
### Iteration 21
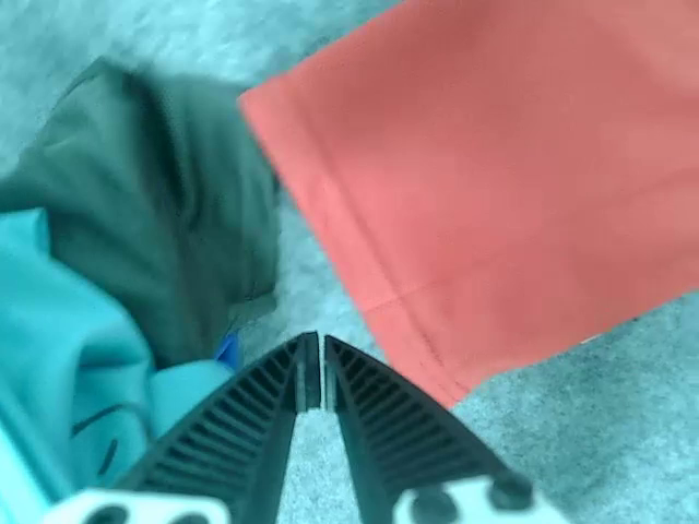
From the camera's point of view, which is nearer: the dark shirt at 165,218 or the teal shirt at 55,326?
The teal shirt.

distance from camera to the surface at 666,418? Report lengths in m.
Roughly 0.221 metres.

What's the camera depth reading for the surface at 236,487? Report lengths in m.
Roughly 0.080 metres.


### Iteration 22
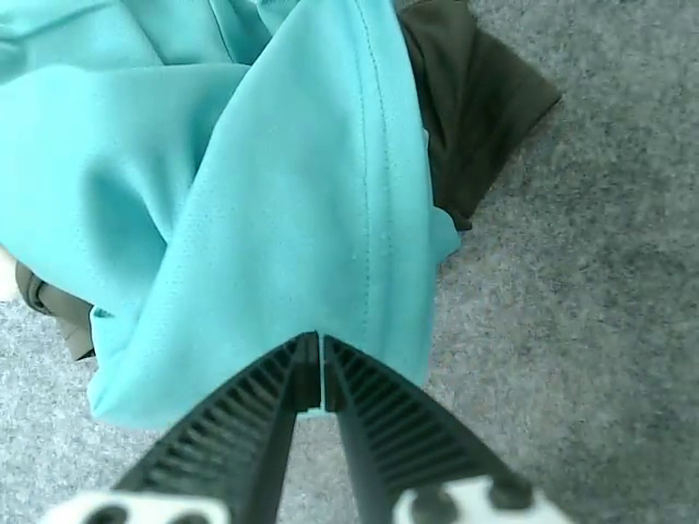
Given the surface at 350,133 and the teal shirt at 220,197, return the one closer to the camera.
The teal shirt at 220,197.


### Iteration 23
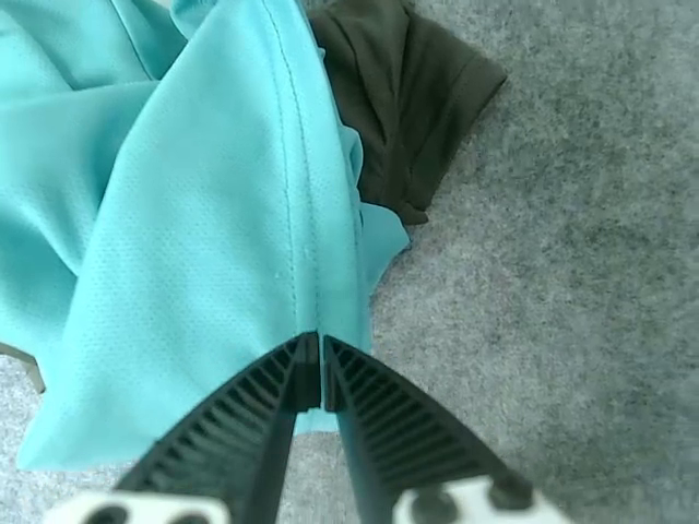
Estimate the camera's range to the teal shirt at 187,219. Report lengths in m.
Roughly 0.125 metres.

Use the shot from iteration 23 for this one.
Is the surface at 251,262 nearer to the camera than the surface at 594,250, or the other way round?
The surface at 251,262.


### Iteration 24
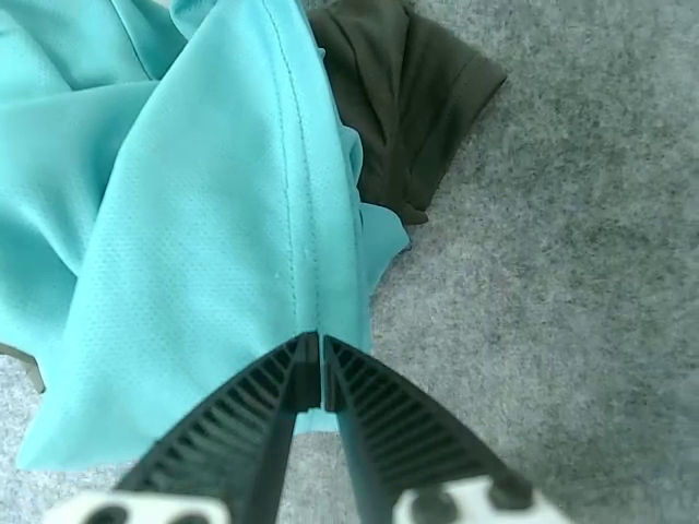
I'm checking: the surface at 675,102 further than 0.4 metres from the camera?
No.

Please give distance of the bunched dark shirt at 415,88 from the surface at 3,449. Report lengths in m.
Roughly 0.310 metres.

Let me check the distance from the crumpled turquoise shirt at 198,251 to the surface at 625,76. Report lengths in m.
Roughly 0.215 metres.


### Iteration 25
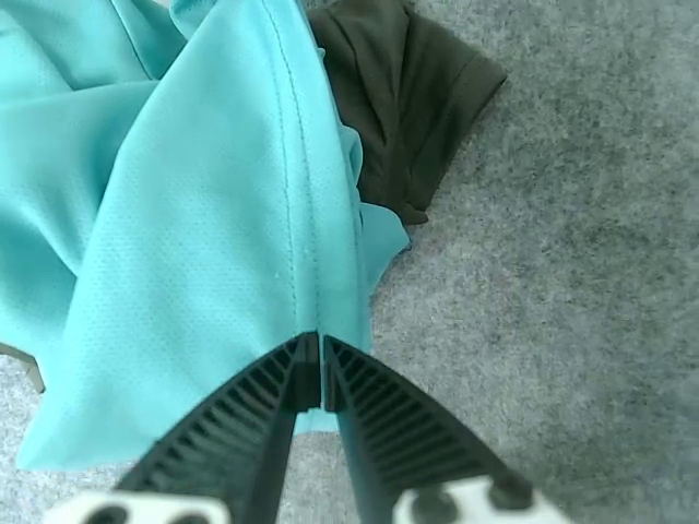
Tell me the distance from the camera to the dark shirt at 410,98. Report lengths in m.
Roughly 0.234 metres.

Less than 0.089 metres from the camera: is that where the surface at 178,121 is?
No.


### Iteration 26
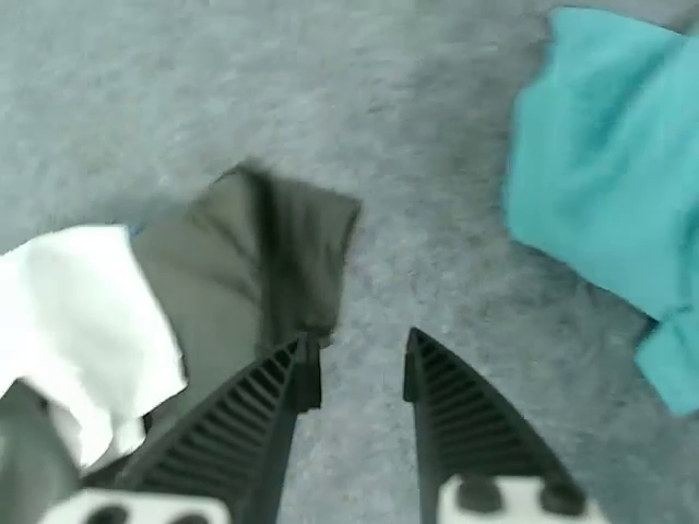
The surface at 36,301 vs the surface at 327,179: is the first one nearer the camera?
Yes.

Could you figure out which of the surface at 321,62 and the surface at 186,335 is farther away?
The surface at 321,62.

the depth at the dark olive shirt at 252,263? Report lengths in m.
Roughly 0.237 metres.

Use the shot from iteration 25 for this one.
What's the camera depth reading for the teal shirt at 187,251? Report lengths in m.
Roughly 0.126 metres.

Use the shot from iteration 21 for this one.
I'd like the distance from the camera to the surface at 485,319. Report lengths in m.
Roughly 0.194 metres.

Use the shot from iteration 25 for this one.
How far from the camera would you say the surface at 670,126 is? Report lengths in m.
Roughly 0.231 metres.

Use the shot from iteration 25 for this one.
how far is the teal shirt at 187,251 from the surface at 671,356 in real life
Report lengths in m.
Roughly 0.237 metres.

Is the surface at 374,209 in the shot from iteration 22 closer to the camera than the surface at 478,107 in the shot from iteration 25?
Yes.

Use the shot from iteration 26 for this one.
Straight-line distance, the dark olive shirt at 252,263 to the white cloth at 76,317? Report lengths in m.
Roughly 0.082 metres.

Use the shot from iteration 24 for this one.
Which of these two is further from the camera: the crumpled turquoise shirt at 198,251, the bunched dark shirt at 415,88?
The bunched dark shirt.

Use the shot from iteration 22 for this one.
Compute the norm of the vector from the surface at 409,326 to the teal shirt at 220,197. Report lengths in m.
Roughly 0.062 metres.

